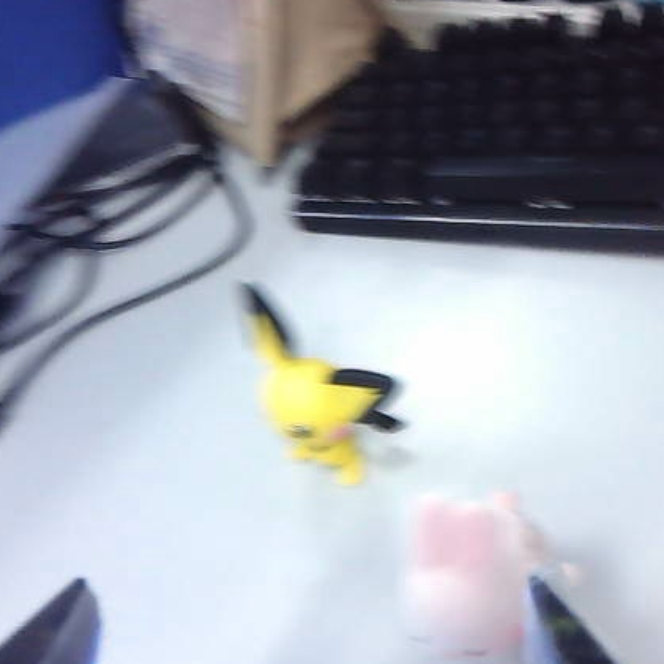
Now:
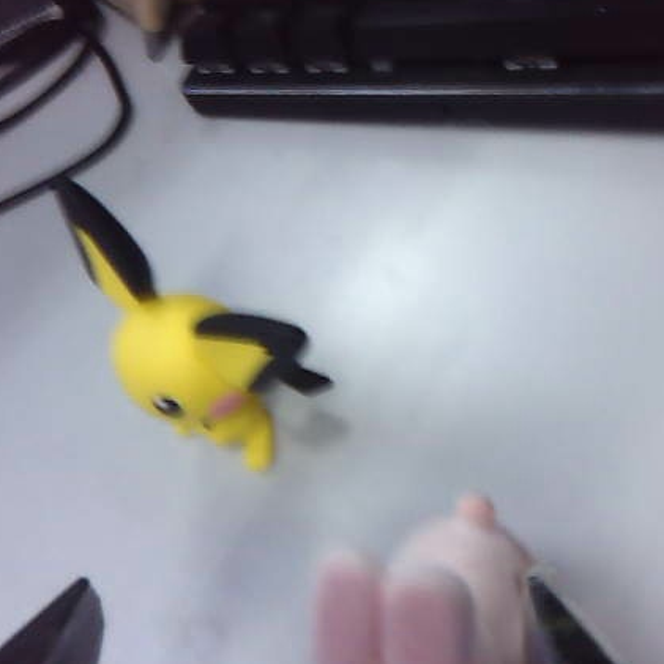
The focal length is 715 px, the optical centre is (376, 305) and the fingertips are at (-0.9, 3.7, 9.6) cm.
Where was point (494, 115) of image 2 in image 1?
[523, 239]
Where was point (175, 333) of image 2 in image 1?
[309, 382]
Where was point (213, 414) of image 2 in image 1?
[331, 438]
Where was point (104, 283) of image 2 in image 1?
[257, 349]
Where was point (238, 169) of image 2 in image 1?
[333, 272]
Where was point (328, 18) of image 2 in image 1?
[403, 167]
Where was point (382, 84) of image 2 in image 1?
[442, 214]
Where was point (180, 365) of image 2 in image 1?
[312, 403]
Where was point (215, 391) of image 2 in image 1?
[334, 422]
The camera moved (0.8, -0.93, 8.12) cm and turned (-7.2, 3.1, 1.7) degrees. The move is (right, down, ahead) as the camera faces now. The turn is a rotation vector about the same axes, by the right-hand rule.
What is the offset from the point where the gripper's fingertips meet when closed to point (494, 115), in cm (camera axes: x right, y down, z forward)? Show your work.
In image 1: (523, 239)
Lens distortion: small
With the camera's turn undone = (523, 239) rotated by (7.2, -3.1, -1.7) degrees = (482, 144)
Parallax in y = 144 − 115 = 29 px
Pixels from centre = 144 − 305 = -161 px
Depth = (focal length × move down − pixels from centre × move ahead) / parallax = (715 × (-0.93) − (-161) × 8.12) / 29 = (-664.95 − (-1307.32)) / 29 = 642.37 / 29 = 22.2 cm
Right of the camera = (x − centre x) × depth / focal length = (494 − 376) × 22.2 / 715 = 3.7 cm
Down from the camera = (y − centre y) × depth / focal length = (115 − 305) × 22.2 / 715 = -5.9 cm
From the fingertips = (right, down, depth) − fingertips = (3.7, -5.9, 22.2) − (-0.9, 3.7, 9.6) = (4.6, -9.6, 12.6) cm
Between the fingers? no
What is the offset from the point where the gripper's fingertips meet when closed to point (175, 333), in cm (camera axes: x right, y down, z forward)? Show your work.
In image 1: (309, 382)
Lens distortion: small
With the camera's turn undone = (309, 382) rotated by (7.2, -3.1, -1.7) degrees = (271, 295)
Parallax in x = 271 − 175 = 96 px
Pixels from centre = 271 − 376 = -105 px
Depth = (focal length × move right − pixels from centre × move ahead) / parallax = (715 × 0.8 − (-105) × 8.12) / 96 = (572 − (-852.6)) / 96 = 1424.6 / 96 = 14.8 cm
Right of the camera = (x − centre x) × depth / focal length = (175 − 376) × 14.8 / 715 = -4.2 cm
Down from the camera = (y − centre y) × depth / focal length = (333 − 305) × 14.8 / 715 = 0.6 cm
From the fingertips = (right, down, depth) − fingertips = (-4.2, 0.6, 14.8) − (-0.9, 3.7, 9.6) = (-3.3, -3.1, 5.2) cm
Between the fingers? no
